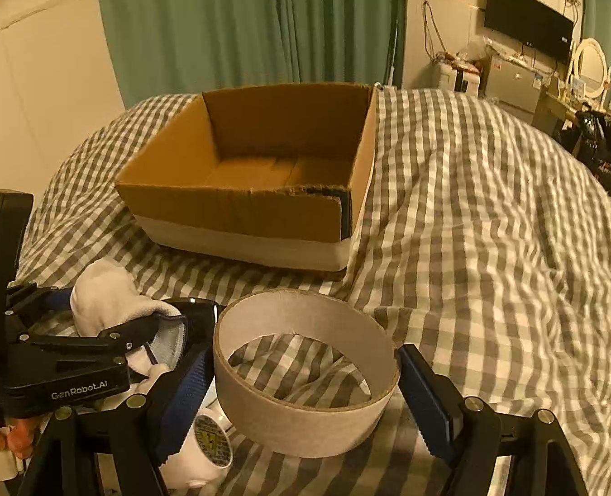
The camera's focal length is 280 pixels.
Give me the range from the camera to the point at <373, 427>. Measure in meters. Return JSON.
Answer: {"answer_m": 0.091}
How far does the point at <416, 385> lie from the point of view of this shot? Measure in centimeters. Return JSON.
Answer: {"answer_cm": 8.2}
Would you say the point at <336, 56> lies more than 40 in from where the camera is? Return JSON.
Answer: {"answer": true}
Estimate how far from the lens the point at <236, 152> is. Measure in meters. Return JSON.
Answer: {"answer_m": 0.378}
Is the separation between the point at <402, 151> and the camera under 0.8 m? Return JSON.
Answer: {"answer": true}
